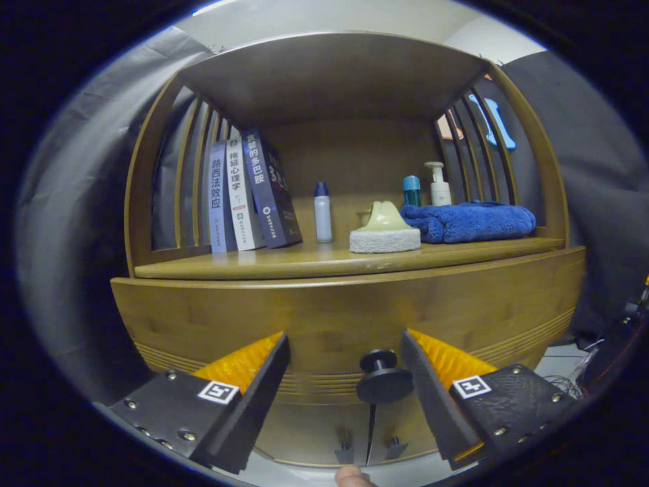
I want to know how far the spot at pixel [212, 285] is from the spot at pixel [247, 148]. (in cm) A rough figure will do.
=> Approximately 32cm.
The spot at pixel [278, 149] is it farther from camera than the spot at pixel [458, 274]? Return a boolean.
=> true
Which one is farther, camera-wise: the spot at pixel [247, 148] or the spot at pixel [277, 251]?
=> The spot at pixel [247, 148] is farther.
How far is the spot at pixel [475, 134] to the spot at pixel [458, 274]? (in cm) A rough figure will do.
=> ~42cm
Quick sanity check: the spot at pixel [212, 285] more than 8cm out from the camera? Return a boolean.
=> true
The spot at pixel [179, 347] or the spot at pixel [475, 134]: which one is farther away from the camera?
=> Farther: the spot at pixel [475, 134]
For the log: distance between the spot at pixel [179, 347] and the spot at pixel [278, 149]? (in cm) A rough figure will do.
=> It comes to 54cm.
